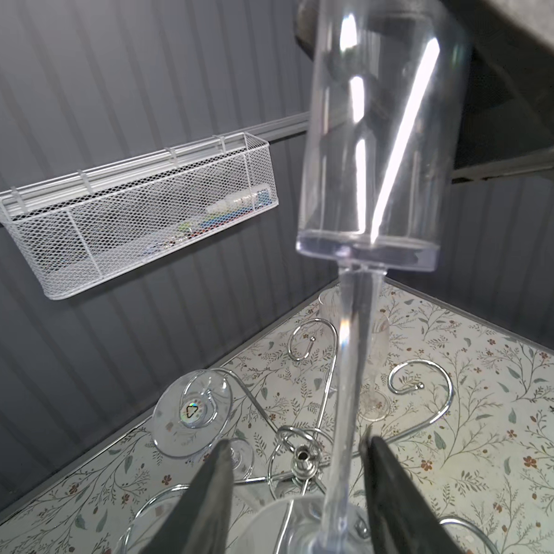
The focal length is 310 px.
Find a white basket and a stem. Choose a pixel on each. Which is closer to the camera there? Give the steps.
White basket: pixel (86, 239), depth ≈ 41.0 cm
Stem: pixel (360, 280), depth ≈ 8.3 cm
Depths: 8.3 < 41.0
Closer to the camera: stem
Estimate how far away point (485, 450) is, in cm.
53.0
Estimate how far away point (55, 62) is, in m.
0.426
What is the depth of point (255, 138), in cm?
59.2
